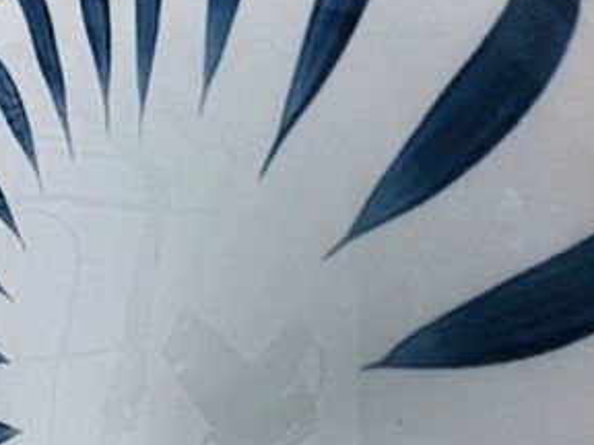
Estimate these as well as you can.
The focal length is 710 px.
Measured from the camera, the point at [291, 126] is 12 centimeters away.
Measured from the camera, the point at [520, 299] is 10 centimeters away.
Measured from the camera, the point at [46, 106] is 14 centimeters away.
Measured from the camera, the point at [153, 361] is 14 centimeters away.
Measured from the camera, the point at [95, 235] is 14 centimeters away.
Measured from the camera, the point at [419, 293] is 11 centimeters away.
